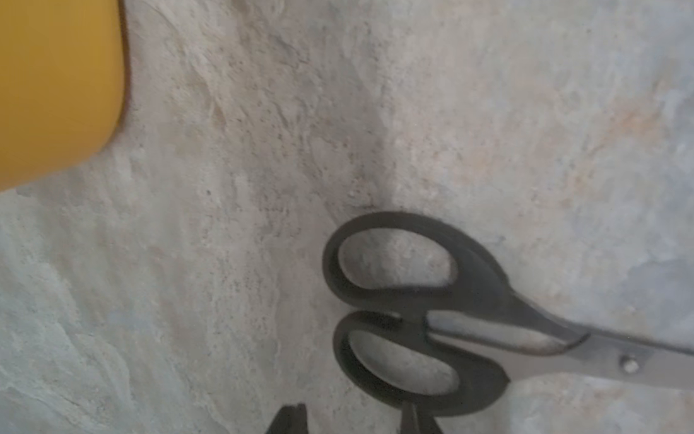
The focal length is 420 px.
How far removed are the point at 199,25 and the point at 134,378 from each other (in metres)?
0.164

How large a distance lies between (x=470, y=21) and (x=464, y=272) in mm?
57

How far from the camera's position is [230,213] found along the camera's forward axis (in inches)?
5.70

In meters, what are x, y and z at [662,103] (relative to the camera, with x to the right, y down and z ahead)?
(0.062, -0.021, 0.079)

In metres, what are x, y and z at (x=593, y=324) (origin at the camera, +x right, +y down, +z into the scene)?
(0.058, 0.023, 0.101)

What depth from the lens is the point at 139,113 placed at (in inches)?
5.86

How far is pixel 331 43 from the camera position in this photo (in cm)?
10.7

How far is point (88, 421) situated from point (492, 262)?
0.829ft

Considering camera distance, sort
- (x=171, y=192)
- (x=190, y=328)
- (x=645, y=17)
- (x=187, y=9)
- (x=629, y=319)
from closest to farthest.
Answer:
1. (x=645, y=17)
2. (x=629, y=319)
3. (x=187, y=9)
4. (x=171, y=192)
5. (x=190, y=328)

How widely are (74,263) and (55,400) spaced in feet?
0.366

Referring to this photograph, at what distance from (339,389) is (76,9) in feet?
0.452

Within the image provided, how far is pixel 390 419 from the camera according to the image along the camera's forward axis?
143mm

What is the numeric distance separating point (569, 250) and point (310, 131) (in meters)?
0.072

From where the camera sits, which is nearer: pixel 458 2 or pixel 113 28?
pixel 458 2

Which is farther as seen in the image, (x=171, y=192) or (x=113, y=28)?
(x=171, y=192)

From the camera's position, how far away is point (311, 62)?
0.365 feet

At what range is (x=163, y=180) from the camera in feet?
0.510

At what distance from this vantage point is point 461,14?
3.54 inches

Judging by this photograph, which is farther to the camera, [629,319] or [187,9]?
[187,9]

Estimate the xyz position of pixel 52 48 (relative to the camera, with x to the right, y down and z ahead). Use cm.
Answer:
(-8.4, -4.5, 11.9)

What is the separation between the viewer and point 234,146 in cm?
13.4

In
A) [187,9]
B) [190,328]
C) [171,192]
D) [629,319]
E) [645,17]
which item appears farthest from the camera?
[190,328]

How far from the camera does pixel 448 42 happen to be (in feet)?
0.306
